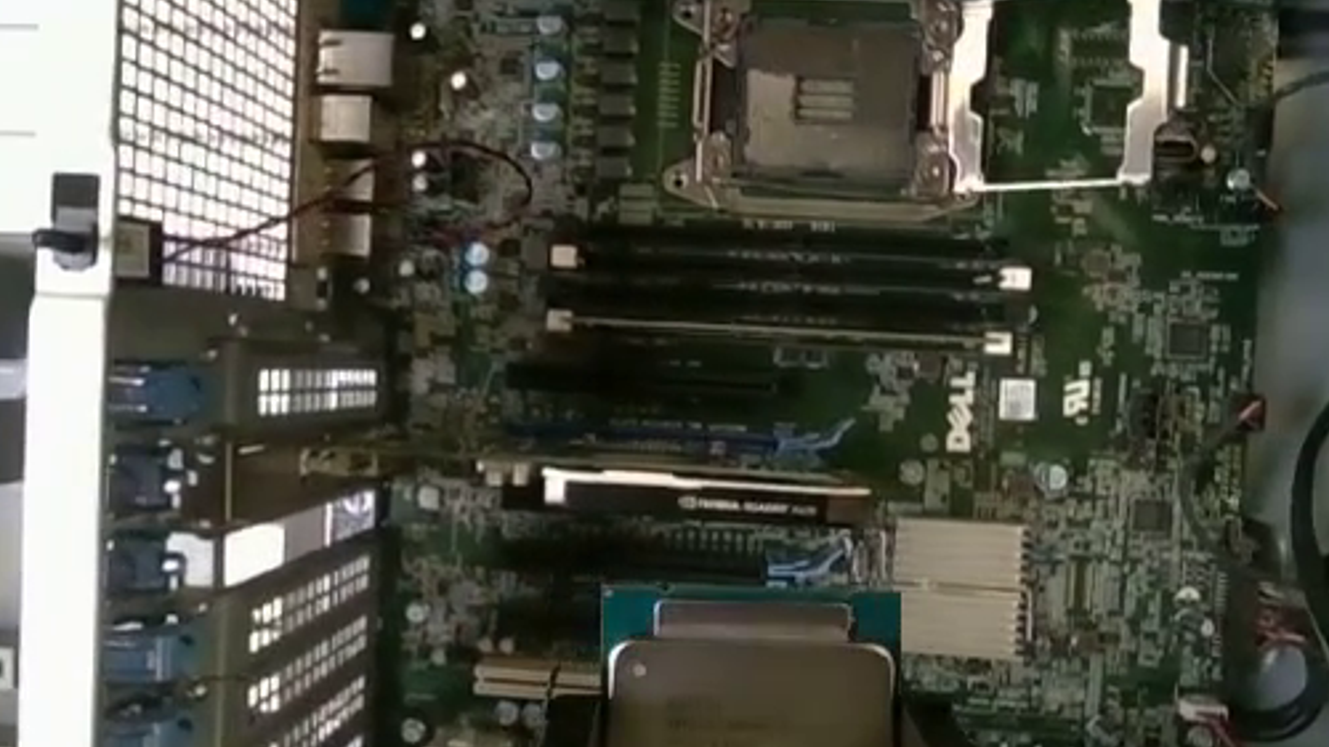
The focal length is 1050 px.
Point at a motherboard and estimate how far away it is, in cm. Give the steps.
Pixel: (817, 253)
Edge pixels: (368, 290), (1253, 304)
Size in the image = √((1253 − 368)² + (304 − 290)²) = 885 px
Physical size ≈ 29.3 cm
Depth = focal length × physical size / size in the image = 1050 × 29.3 / 885 = 34.8 cm
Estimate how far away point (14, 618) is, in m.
0.392
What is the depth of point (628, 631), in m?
0.160
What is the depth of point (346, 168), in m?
0.341
